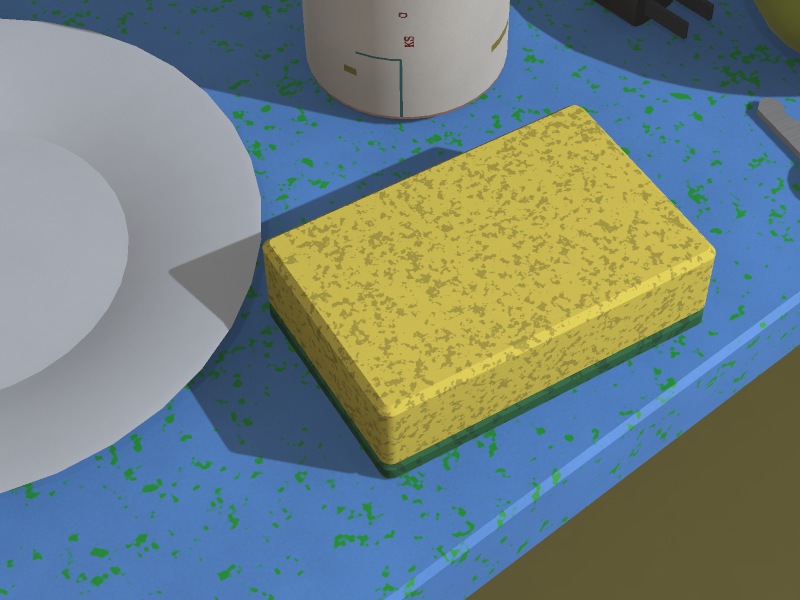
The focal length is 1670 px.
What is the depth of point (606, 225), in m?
0.461
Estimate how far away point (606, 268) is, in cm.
45.1
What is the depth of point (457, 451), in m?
0.453
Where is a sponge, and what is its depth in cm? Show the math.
Position in the image: (485, 286)
Opposite edges: (309, 370), (660, 192)
Apparent size = sqrt((660 - 309)^2 + (370 - 192)^2) = 394 px
Real size: about 11.0 cm
Depth = focal length * real size / apparent size = 1670 * 11.0 / 394 = 46.6 cm
